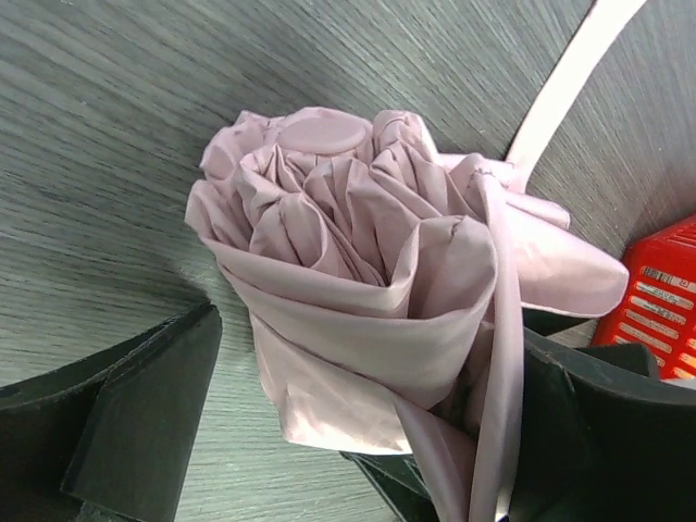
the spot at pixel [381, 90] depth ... 15 centimeters
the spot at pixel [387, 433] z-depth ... 12 centimeters
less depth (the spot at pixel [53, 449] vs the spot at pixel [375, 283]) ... the spot at pixel [53, 449]
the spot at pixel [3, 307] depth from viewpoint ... 11 centimeters
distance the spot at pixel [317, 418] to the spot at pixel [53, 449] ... 7 centimeters
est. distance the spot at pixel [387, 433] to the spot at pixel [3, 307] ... 11 centimeters
